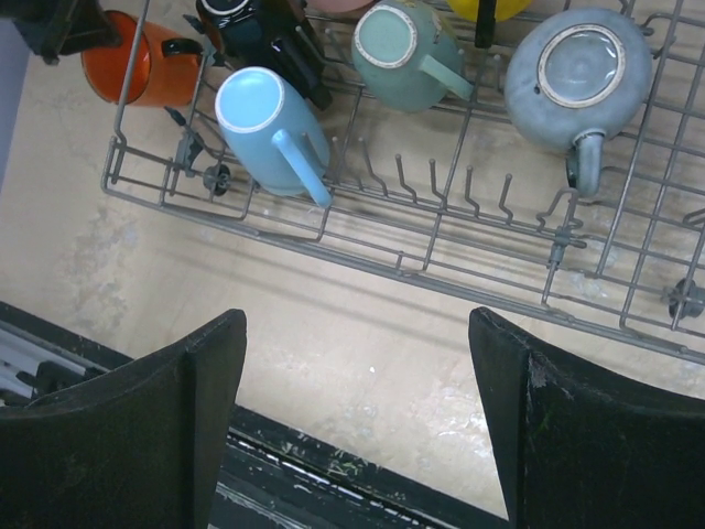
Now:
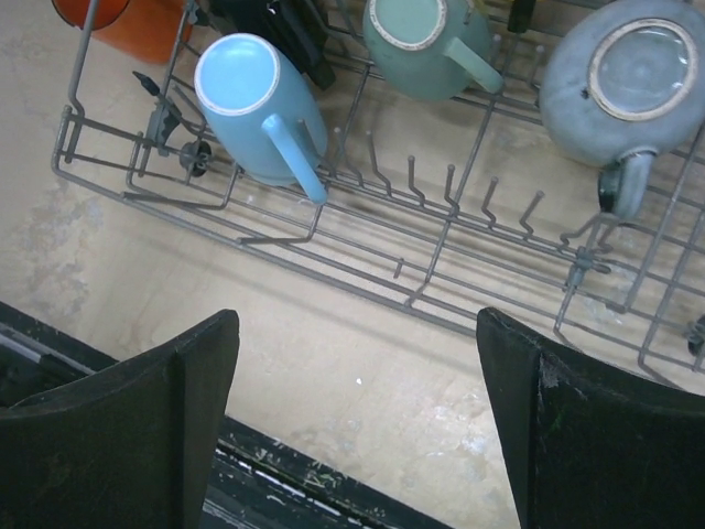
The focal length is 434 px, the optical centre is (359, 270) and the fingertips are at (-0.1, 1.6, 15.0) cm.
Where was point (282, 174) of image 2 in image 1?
[292, 184]
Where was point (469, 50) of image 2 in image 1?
[440, 64]
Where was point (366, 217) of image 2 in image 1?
[368, 219]
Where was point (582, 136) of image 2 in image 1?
[539, 125]
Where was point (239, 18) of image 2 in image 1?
[249, 56]
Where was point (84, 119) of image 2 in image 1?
[126, 147]
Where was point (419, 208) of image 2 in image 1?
[413, 205]
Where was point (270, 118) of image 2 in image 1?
[278, 133]
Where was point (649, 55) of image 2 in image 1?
[585, 54]
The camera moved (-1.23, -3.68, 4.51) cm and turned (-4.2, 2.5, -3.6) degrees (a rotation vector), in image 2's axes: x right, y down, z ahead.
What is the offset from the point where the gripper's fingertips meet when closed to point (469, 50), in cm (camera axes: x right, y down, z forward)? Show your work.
In image 1: (440, 64)
Lens distortion: small
With the camera's turn undone = (440, 64) rotated by (4.2, -2.5, 3.6) degrees = (437, 31)
Parallax in x = 437 - 469 = -32 px
Pixels from centre = 437 - 359 = 78 px
Depth = (focal length × move right - pixels from centre × move ahead) / parallax = (434 × (-1.23) - 78 × 4.51) / (-32) = (-533.82 - 351.78) / (-32) = -885.6 / (-32) = 27.7 cm
Right of the camera ≈ 7.1 cm
Down from the camera ≈ -14.2 cm
From the fingertips = (right, down, depth) - fingertips = (7.1, -14.2, 27.7) - (-0.1, 1.6, 15.0) = (7.2, -15.8, 12.7) cm
Is that point where the fingertips would close? no
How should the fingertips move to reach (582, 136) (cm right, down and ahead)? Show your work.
In image 1: (539, 125)
Lens distortion: small
With the camera's turn undone = (539, 125) rotated by (4.2, -2.5, 3.6) degrees = (531, 103)
Parallax in x = 531 - 582 = -51 px
Pixels from centre = 531 - 359 = 172 px
Depth = (focal length × move right - pixels from centre × move ahead) / parallax = (434 × (-1.23) - 172 × 4.51) / (-51) = (-533.82 - 775.72) / (-51) = -1309.54 / (-51) = 25.7 cm
Right of the camera = (x - centre x) × depth / focal length = (582 - 359) × 25.7 / 434 = 13.2 cm
Down from the camera = (y - centre y) × depth / focal length = (136 - 270) × 25.7 / 434 = -7.9 cm
From the fingertips = (right, down, depth) - fingertips = (13.2, -7.9, 25.7) - (-0.1, 1.6, 15.0) = (13.3, -9.5, 10.7) cm
Is that point where the fingertips would close? no
